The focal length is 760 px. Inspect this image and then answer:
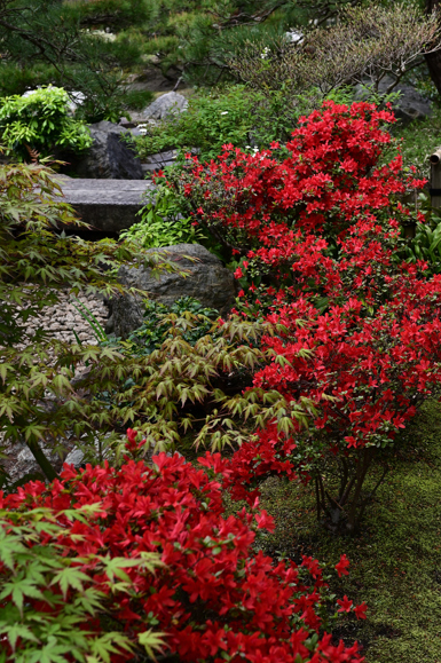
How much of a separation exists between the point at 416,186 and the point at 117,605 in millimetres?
4692

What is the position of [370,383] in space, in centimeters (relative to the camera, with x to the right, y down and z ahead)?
(64, 22, 321)

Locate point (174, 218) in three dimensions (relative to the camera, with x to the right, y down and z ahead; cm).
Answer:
(-34, -85, 580)

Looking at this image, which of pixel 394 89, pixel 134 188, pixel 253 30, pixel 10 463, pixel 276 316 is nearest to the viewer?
pixel 276 316

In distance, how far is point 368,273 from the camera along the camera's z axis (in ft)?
13.8

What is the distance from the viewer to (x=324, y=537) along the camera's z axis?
135 inches

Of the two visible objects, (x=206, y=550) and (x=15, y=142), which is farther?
(x=15, y=142)

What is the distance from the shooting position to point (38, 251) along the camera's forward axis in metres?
2.97

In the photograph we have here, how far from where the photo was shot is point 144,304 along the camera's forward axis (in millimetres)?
4958

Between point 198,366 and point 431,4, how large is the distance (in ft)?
28.4

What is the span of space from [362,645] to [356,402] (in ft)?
3.21

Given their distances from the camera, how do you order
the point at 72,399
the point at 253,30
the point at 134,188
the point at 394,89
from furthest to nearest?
the point at 394,89 > the point at 253,30 > the point at 134,188 > the point at 72,399

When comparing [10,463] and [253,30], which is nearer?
[10,463]

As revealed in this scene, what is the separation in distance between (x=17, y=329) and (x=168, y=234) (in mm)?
2653

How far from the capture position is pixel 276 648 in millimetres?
1791

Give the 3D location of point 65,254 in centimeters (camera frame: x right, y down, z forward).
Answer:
(-61, -30, 308)

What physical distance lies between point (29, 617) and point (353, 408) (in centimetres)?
191

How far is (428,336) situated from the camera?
11.2ft

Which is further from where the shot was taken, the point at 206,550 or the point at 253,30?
the point at 253,30

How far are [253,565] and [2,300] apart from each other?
170 cm

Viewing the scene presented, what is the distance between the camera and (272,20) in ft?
32.4

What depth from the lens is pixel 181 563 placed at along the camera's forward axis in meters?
1.81

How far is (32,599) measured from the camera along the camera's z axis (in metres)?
1.70
